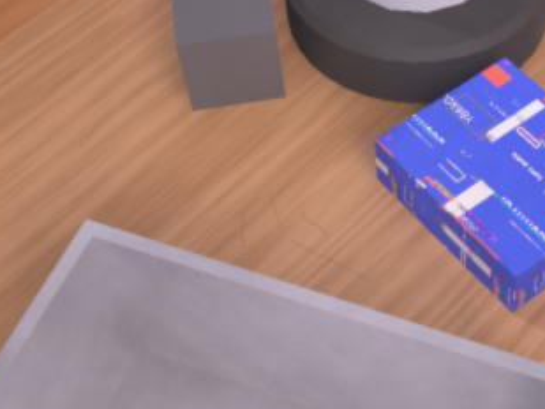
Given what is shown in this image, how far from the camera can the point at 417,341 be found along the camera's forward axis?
37.0cm

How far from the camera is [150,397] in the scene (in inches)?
17.97

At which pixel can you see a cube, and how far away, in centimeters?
(226, 37), 50.8 centimeters

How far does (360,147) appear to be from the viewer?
0.520 meters

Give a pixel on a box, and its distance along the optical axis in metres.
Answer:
(510, 182), 0.465 metres

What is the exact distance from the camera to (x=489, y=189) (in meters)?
0.464

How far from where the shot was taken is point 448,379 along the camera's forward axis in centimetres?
38.1

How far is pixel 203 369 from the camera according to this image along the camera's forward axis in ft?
1.506
